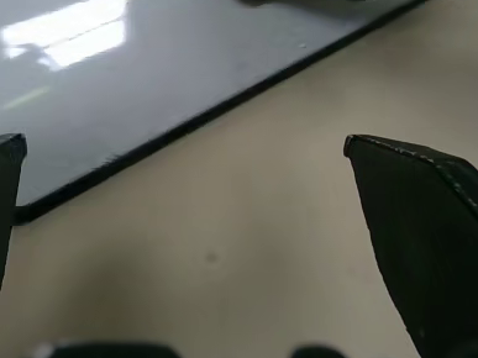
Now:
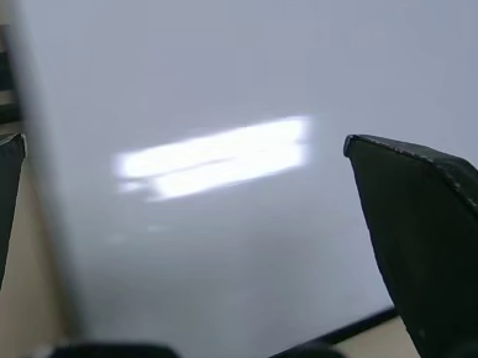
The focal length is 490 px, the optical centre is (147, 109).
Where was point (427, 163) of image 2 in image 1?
on the gripper
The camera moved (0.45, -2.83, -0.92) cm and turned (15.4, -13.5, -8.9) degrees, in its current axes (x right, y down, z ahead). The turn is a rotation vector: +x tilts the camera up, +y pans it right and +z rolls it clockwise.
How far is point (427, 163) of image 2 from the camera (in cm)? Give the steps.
Match in image 1: it moves with the camera, so can't triangulate
Depth ≈ 7.7 cm
